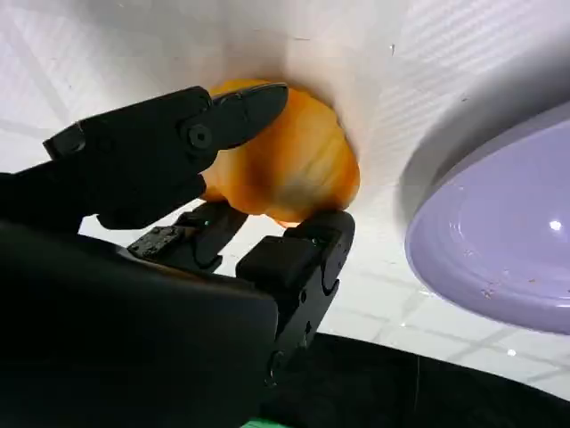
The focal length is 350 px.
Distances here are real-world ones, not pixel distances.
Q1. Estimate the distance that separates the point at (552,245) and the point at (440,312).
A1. 13.5 centimeters

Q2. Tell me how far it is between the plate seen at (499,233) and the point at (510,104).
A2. 8.5 centimeters

